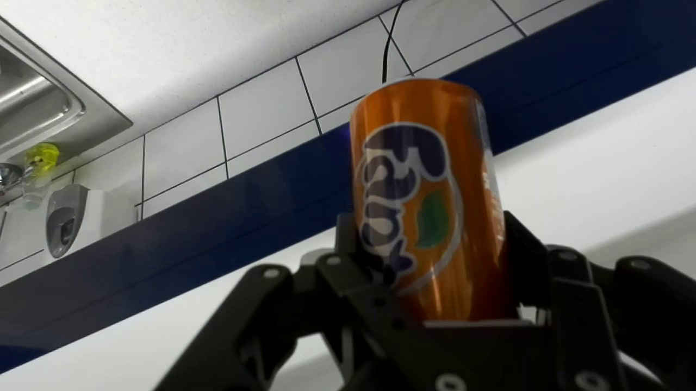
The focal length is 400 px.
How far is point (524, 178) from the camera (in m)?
0.254
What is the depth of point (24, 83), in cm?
87.8
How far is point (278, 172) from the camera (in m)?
0.274
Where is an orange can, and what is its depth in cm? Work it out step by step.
Position in the image: (428, 212)
Endpoints: (354, 213), (497, 193)
Size in pixels = sqrt((497 - 354)^2 + (213 - 193)^2) = 144 px
Physical size ≈ 5.2 cm
Distance from the camera = focal length * physical size / size in pixels = 400 * 5.2 / 144 = 14.4 cm
